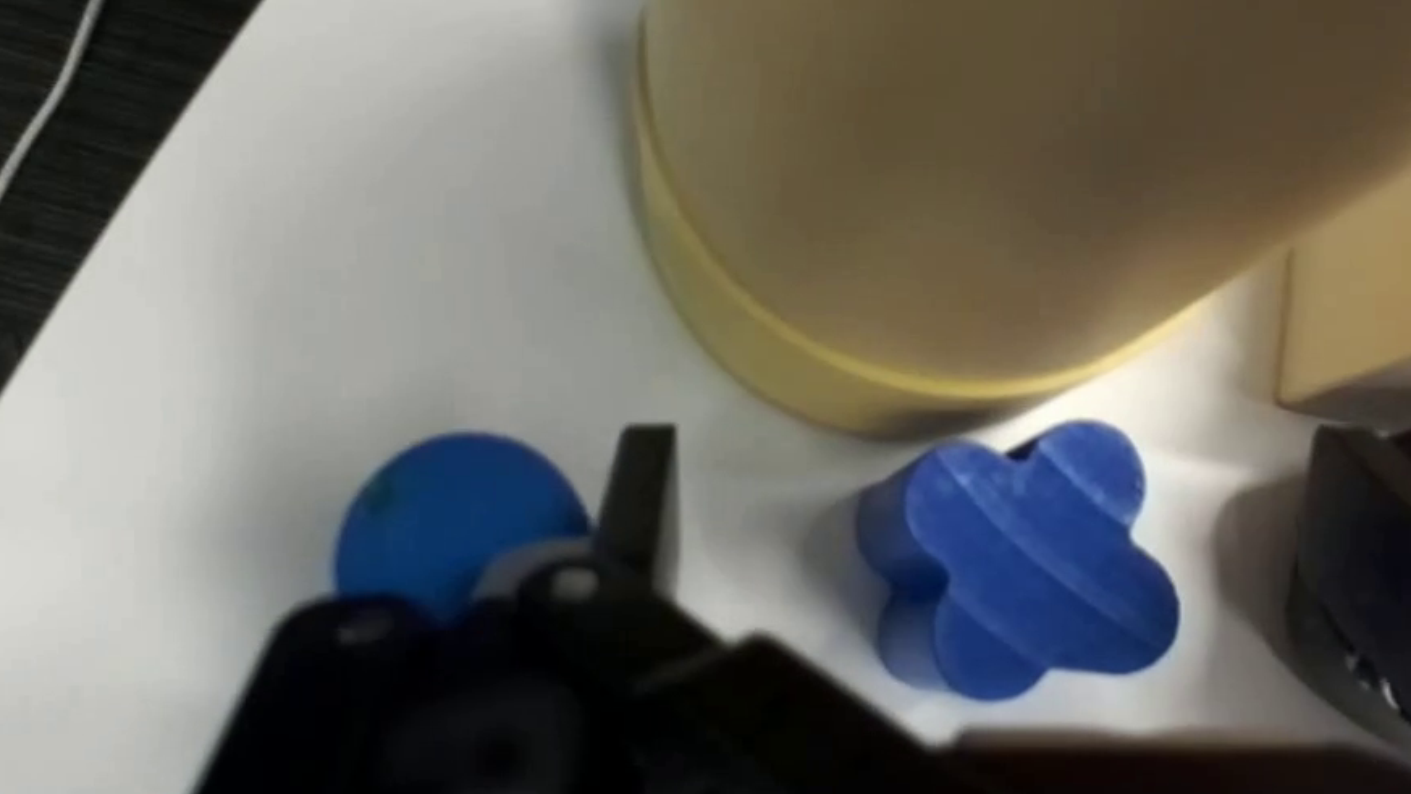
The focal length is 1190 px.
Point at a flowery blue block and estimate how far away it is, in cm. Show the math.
Location: (1028, 570)
Edge pixels: (991, 448), (1039, 679)
Size in pixels = √((1039 - 991)² + (679 - 448)²) = 236 px
Physical size ≈ 3.3 cm
Depth = focal length · physical size / size in pixels = 1190 · 3.3 / 236 = 16.6 cm
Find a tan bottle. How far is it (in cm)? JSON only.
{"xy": [1014, 107], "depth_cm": 8.8}
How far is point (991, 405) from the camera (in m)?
0.17
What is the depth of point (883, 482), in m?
0.19
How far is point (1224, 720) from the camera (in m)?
0.20
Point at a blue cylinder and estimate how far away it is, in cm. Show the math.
Location: (448, 518)
Edge pixels: (334, 590), (548, 459)
Size in pixels = √((548 - 334)² + (590 - 459)²) = 251 px
Physical size ≈ 2.8 cm
Depth = focal length · physical size / size in pixels = 1190 · 2.8 / 251 = 13.3 cm
